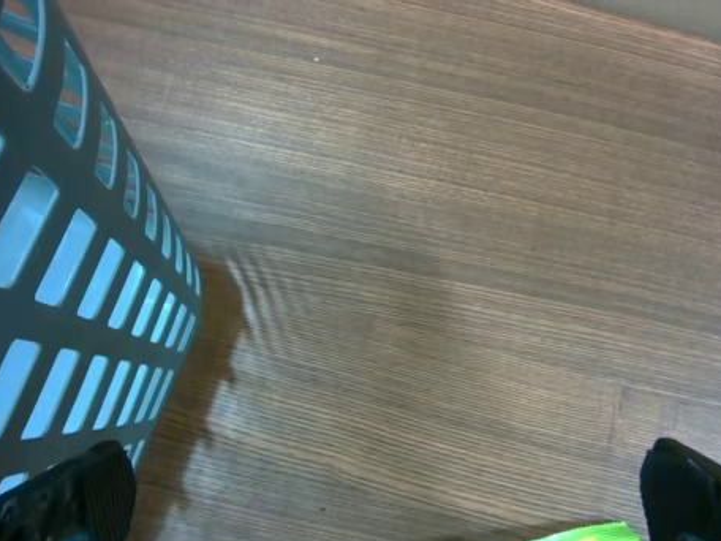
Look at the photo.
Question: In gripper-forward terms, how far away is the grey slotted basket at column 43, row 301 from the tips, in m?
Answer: 0.053 m along the approach axis.

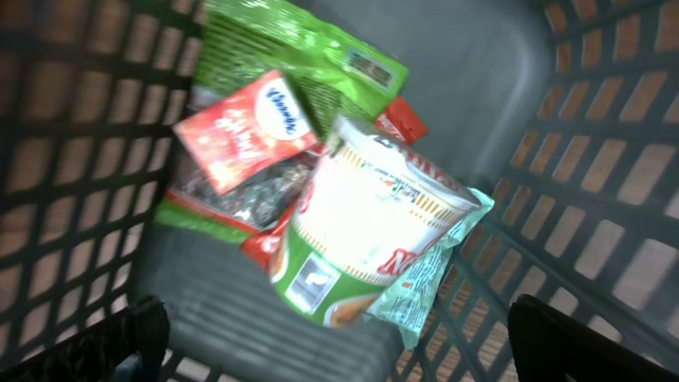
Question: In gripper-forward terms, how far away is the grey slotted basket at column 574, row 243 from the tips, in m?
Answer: 0.068 m along the approach axis.

